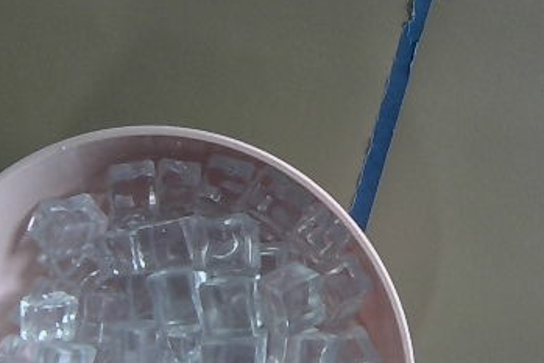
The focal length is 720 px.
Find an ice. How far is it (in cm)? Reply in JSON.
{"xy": [47, 317], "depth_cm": 31.4}
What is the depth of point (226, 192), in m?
0.317
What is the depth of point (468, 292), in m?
0.368
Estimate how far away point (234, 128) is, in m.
0.371
